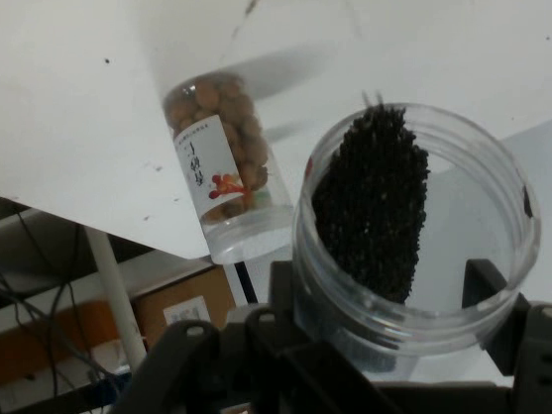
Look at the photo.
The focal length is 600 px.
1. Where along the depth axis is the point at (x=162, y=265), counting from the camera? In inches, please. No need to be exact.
about 53 in
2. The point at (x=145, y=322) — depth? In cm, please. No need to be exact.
about 145 cm
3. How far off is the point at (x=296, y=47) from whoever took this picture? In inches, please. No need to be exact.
about 16 in
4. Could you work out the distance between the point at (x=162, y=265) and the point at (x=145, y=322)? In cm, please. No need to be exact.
about 19 cm
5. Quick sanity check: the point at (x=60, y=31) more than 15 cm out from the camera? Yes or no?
yes
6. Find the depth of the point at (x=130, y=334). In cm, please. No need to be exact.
about 124 cm
